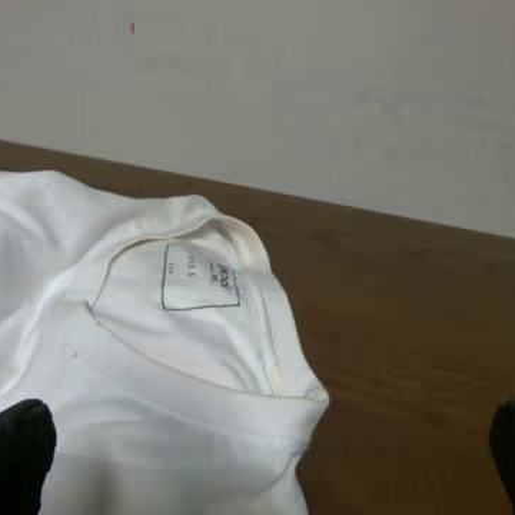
**Question:** Looking at the image, how far left or right of the fingertips is the white T-shirt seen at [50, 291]?
A) 11 centimeters to the right
B) 11 centimeters to the left
**Answer:** B)

**Question:** how far till the fingertips are even with the white T-shirt
A) 23 centimeters
B) 14 centimeters
**Answer:** B)

